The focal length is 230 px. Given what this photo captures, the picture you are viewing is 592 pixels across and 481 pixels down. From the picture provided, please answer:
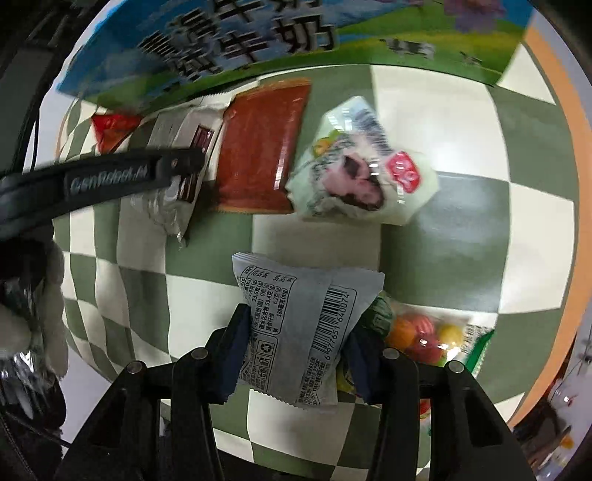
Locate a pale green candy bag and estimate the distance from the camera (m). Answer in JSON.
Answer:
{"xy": [363, 170], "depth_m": 0.100}

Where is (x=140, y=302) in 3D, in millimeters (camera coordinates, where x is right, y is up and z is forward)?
(-138, -49, 172)

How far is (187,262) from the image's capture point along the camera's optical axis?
150mm

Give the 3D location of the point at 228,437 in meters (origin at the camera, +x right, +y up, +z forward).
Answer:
(-0.056, -0.169, 0.147)

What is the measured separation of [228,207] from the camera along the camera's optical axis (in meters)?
0.137

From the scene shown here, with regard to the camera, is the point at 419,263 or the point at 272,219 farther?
the point at 272,219

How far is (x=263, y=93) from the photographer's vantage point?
12.8cm

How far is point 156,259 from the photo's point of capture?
0.161 meters

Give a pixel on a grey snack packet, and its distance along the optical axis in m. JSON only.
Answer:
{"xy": [300, 326], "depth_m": 0.102}

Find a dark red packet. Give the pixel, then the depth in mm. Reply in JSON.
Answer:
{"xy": [259, 148], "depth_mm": 129}

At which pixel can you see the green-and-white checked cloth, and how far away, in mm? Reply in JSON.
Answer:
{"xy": [444, 229], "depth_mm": 94}

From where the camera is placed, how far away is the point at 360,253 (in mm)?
111

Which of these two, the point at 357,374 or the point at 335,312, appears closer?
the point at 357,374

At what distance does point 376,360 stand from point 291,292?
50 millimetres

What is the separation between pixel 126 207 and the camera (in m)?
0.172

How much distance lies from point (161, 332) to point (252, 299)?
0.116 m

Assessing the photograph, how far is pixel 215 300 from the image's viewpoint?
14.3 centimetres

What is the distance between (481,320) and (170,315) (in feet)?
0.694

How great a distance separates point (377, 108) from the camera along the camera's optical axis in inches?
3.95

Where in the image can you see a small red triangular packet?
[111, 130]

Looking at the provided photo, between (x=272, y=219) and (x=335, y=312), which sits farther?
(x=272, y=219)

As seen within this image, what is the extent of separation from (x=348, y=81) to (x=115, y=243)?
0.243 m
